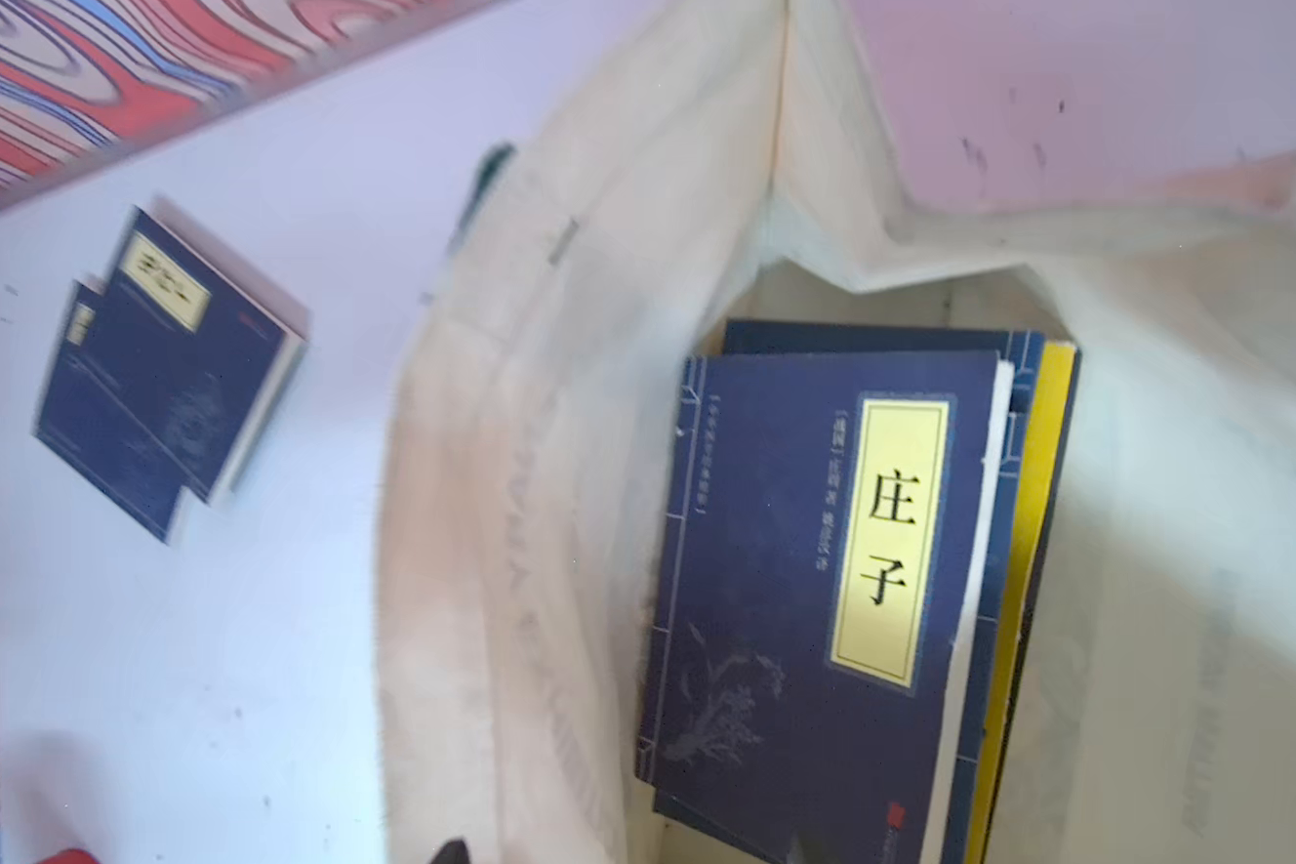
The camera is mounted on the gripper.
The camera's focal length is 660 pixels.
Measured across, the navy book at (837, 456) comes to 12.8 cm.
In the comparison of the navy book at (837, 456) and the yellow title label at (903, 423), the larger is the navy book.
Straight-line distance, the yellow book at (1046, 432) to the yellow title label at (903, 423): 4.9 cm.
